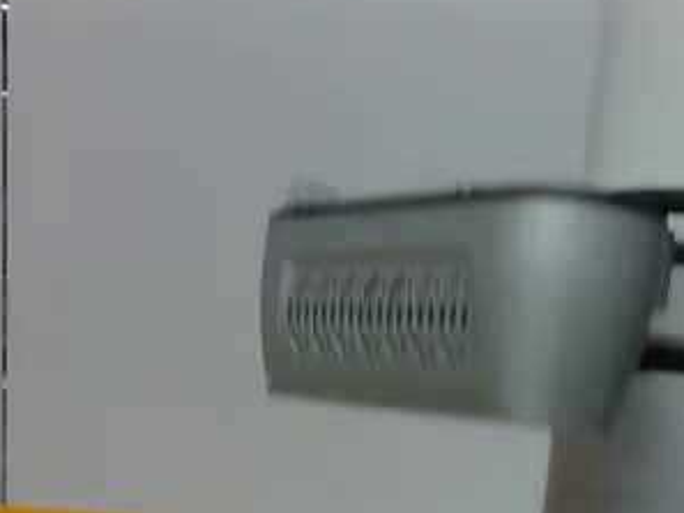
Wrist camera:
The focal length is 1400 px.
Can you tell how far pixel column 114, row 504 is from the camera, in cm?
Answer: It's 86.9 cm away.
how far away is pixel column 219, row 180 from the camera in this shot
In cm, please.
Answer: I'd estimate 85.4 cm.
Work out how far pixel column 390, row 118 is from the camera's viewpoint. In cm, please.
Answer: It's roughly 83.3 cm from the lens.
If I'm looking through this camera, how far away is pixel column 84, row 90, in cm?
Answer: Pixel column 84, row 90 sits about 87.2 cm away.
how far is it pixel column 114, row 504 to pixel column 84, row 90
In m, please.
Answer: I get 0.259 m.
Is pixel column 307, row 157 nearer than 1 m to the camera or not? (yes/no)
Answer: yes
